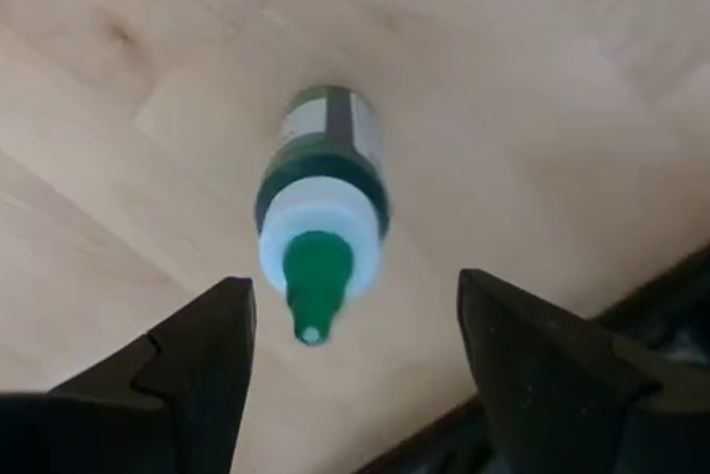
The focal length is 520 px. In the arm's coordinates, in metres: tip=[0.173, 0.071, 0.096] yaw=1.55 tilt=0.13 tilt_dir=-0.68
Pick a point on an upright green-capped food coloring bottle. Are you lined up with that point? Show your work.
Upright green-capped food coloring bottle: at (321, 201)
Going straight down, the gripper lands at: (356, 237)
Gap right in the image ≈ -0.009 m
Gap up in the image ≈ 0.008 m
Image right, in the arm's axes = (cos(yaw), sin(yaw)) = (cos(1.55), sin(1.55)) = (0.021, 1.000)
Image up, in the arm's axes = (-sin(yaw), cos(yaw)) = (-1.000, 0.021)
Move = gap right × image right + gap up × image up = -0.009 × (0.021, 1.000) + 0.008 × (-1.000, 0.021) = (-0.008, -0.009) m
Target = tip + move = (0.173, 0.071) + (-0.008, -0.009) = (0.165, 0.062) m
Distance to move = √((-0.008)² + (-0.009)²) = 0.012 m
Lined up (within 0.02 m)? 0.012 < 0.02, so yes
